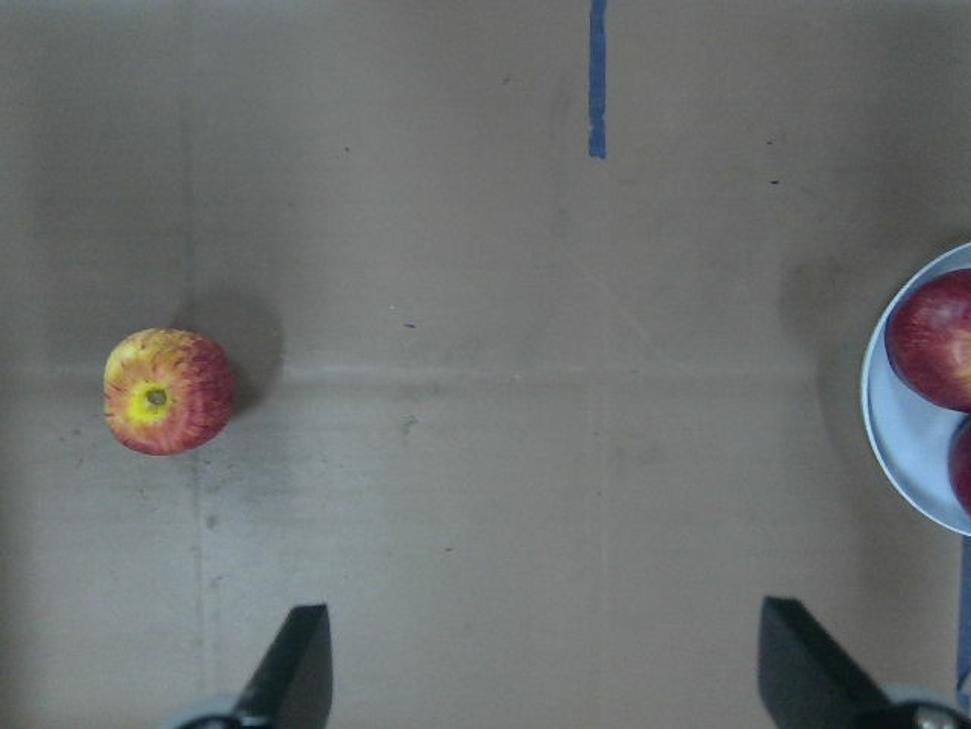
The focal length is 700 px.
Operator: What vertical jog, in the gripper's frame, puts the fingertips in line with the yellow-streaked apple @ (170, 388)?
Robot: 2.5 centimetres up
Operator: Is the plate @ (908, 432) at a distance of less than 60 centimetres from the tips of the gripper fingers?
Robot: yes
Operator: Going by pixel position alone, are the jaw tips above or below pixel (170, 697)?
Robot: above
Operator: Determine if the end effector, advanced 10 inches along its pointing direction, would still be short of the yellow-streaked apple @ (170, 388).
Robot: no
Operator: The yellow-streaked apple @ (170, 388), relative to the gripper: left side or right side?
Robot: left
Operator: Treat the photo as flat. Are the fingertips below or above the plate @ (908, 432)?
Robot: below
